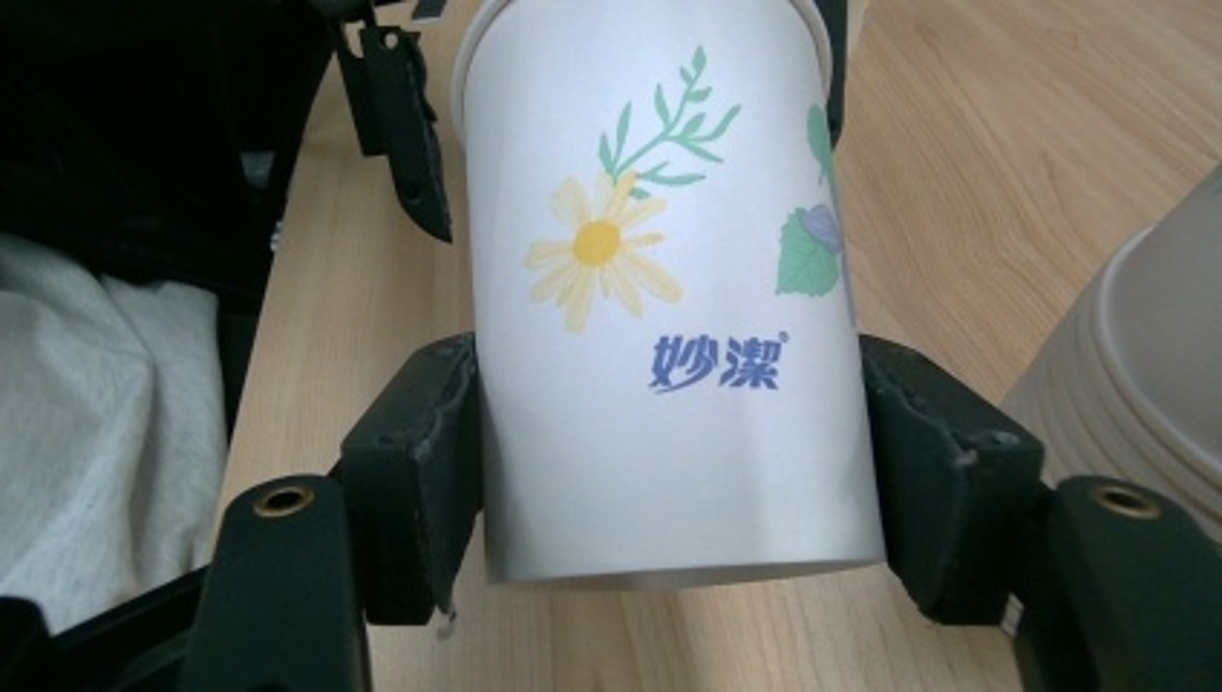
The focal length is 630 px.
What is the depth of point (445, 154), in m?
0.328
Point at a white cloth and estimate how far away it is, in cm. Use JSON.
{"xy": [113, 399], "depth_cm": 24.9}
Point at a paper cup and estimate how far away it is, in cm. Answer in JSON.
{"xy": [681, 468], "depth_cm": 6.9}
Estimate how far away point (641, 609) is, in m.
0.184
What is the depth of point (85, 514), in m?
0.202
